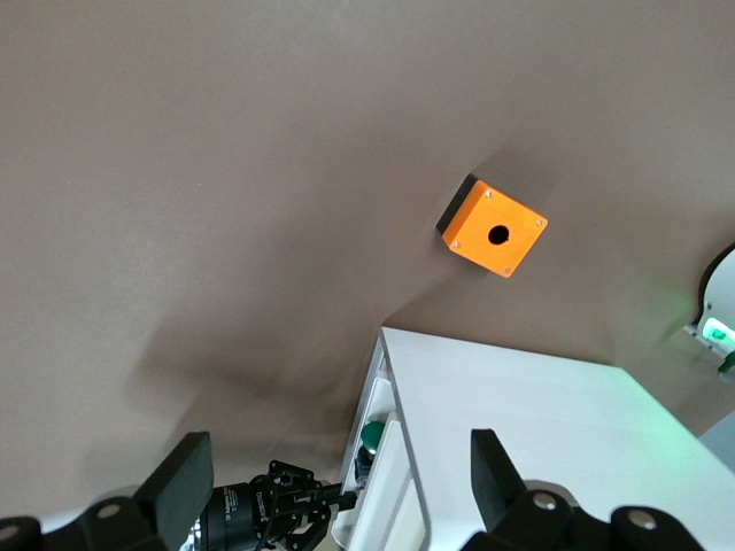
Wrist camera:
Query: Approach-axis distance from fingertips to the green-capped button located at (371, 433), please. Round it.
Result: 0.35 meters
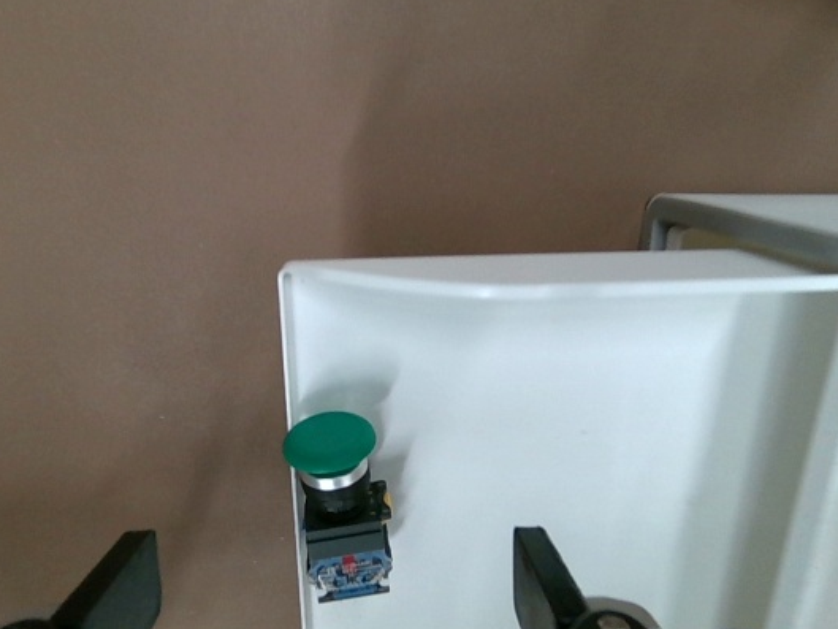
Query: Approach-axis distance from fingertips to the green-capped button, please. Round it.
Result: 0.08 meters
